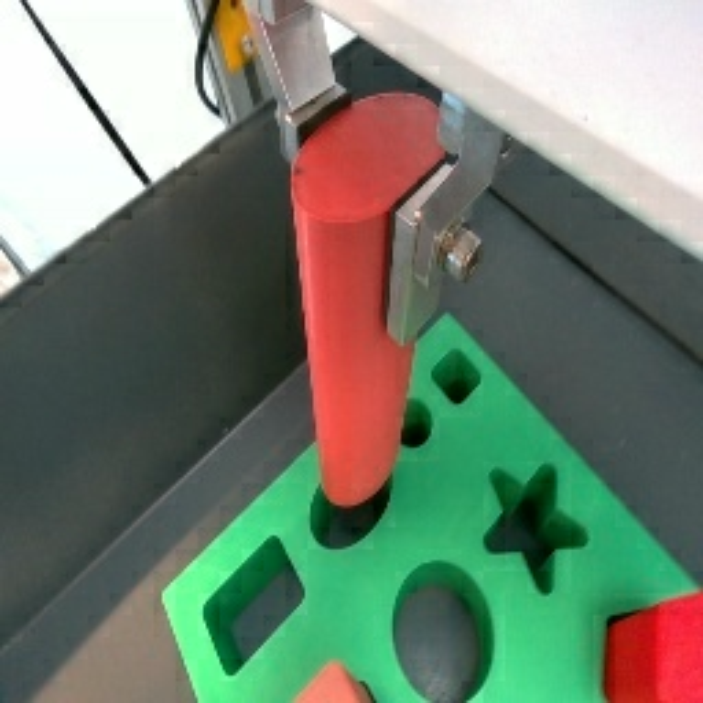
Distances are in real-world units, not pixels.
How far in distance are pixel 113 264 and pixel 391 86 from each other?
0.685ft

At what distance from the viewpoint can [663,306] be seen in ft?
1.075

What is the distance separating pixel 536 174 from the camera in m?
0.384

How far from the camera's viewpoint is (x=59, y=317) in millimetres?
245

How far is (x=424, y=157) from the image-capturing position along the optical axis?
12.1cm

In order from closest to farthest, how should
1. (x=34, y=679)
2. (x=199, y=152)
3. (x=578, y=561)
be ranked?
(x=578, y=561), (x=199, y=152), (x=34, y=679)

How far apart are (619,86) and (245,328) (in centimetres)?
28.3

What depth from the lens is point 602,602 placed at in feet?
0.719

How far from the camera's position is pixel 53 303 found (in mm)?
241

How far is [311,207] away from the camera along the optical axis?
0.114 meters

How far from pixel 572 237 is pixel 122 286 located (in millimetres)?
353

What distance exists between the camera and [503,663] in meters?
0.213

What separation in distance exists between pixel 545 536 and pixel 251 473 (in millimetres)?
206

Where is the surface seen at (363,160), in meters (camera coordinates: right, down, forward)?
(0.006, -0.041, 0.124)

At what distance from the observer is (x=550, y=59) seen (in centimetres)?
6.4

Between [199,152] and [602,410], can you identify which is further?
[602,410]

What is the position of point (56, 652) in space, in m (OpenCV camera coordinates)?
(-0.195, 0.153, 0.288)

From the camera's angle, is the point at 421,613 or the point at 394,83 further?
the point at 394,83

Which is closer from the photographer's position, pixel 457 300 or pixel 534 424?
pixel 534 424

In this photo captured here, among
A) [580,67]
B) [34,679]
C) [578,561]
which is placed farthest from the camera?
[34,679]

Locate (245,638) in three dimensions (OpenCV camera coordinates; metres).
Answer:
(-0.063, 0.140, 0.276)

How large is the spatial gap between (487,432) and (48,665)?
0.312 m

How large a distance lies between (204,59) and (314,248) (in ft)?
0.840
